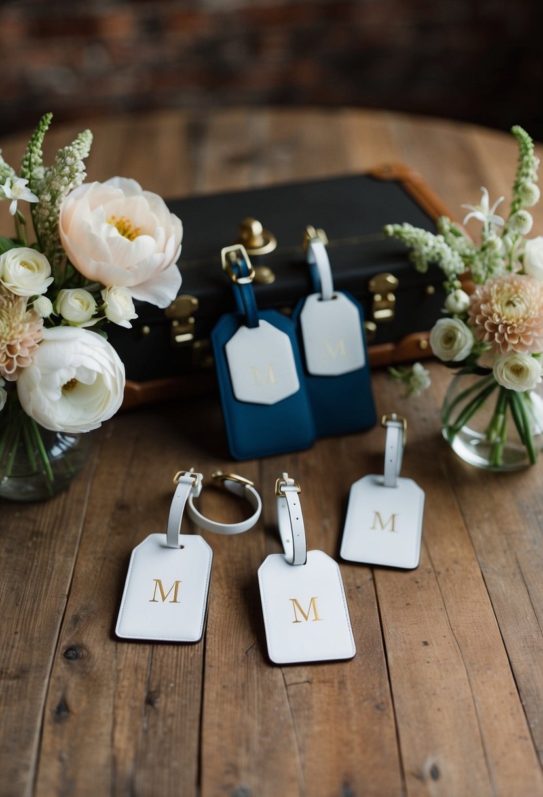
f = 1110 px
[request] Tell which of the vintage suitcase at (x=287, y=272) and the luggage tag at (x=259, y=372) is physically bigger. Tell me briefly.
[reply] The vintage suitcase.
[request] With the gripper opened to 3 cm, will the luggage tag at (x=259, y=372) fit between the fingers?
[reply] nope
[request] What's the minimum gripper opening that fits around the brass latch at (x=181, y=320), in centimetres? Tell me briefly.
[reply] 2.7 cm, roughly.
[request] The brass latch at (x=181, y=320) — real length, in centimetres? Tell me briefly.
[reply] close to 4.8 cm
